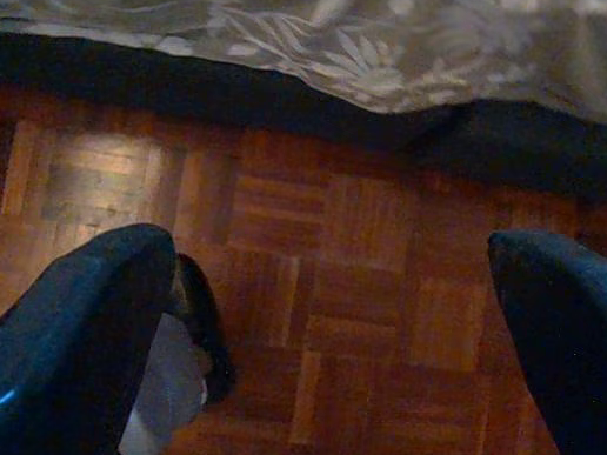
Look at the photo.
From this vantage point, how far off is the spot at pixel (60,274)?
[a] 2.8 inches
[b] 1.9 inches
[a] 2.8 inches

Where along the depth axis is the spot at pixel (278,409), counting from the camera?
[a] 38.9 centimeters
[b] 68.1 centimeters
[b] 68.1 centimeters

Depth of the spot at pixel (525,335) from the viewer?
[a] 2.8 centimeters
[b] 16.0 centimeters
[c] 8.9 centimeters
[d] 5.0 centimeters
[c] 8.9 centimeters

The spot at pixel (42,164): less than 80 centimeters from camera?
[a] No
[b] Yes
[b] Yes

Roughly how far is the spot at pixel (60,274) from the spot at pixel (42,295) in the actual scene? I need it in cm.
0.4 centimeters.

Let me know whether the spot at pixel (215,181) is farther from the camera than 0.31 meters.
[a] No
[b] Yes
[b] Yes

